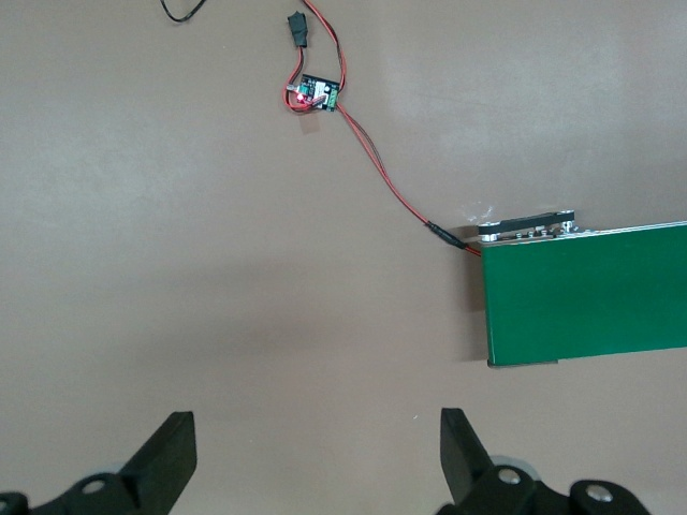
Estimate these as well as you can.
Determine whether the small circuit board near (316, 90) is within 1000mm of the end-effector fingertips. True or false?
true

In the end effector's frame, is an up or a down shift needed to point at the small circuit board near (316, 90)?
up

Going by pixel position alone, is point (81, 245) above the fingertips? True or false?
true

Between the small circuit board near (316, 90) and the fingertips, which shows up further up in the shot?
the small circuit board near (316, 90)

